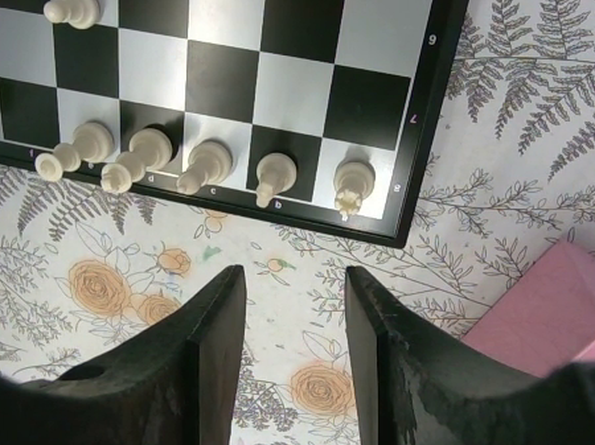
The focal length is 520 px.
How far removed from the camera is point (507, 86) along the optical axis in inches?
8.55

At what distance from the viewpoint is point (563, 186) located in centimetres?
23.1

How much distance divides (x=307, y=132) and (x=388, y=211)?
0.168 ft

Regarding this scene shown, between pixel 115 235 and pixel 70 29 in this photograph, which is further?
pixel 115 235

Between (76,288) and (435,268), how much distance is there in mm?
212

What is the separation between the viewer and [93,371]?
0.246 feet

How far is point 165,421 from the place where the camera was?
0.218ft

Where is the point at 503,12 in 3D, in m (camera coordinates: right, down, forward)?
(0.083, -0.085, 0.206)

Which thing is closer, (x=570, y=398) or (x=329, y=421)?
(x=570, y=398)

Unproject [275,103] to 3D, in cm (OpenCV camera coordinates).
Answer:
(-0.9, -5.1, 22.3)

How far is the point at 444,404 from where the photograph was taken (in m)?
0.049

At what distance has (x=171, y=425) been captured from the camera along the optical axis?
69 mm

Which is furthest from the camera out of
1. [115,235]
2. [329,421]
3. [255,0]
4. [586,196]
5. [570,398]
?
[329,421]

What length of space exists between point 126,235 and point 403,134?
16.4cm

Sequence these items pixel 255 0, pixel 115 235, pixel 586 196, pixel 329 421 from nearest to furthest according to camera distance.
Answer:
pixel 255 0 → pixel 586 196 → pixel 115 235 → pixel 329 421

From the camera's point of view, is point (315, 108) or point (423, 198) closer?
point (315, 108)

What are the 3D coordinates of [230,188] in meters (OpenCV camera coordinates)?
(-0.032, -0.016, 0.245)

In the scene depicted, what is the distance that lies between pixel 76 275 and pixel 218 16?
18.2 cm

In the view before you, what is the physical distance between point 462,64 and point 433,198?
0.063 m

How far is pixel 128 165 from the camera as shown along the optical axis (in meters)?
0.214

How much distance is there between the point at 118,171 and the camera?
207 millimetres

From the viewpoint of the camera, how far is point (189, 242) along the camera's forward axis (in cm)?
28.3

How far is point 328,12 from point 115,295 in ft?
0.674
